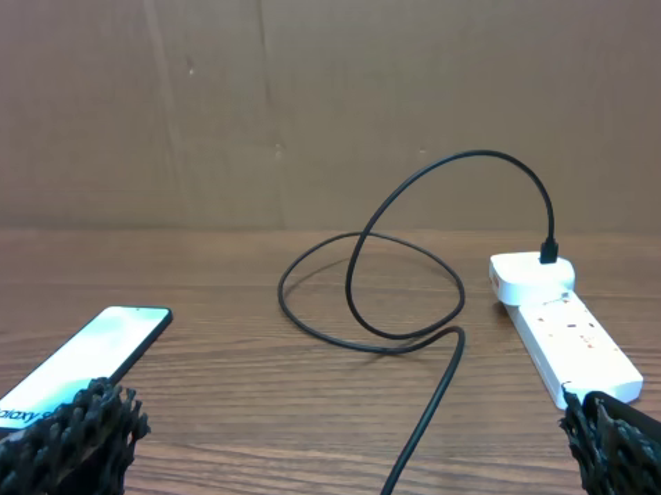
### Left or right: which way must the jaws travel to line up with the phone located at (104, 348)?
Should be left.

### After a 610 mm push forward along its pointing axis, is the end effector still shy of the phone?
no

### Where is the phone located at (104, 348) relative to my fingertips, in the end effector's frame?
You'd move 229 mm left, 175 mm down and 250 mm forward.

